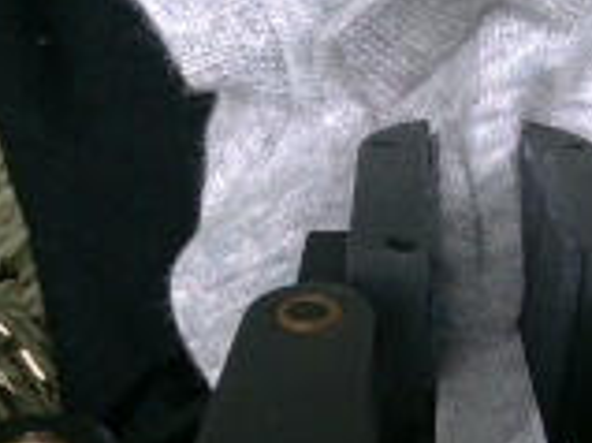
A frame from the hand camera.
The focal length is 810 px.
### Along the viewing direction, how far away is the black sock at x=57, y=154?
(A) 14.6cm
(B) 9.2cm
A

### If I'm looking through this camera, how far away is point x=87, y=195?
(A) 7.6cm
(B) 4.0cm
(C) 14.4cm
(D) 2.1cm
C

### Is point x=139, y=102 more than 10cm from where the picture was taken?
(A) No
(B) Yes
B

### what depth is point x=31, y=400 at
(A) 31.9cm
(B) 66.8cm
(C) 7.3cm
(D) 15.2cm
D

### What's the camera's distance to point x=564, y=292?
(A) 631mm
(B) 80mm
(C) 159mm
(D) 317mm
B

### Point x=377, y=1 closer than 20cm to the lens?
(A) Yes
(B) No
A

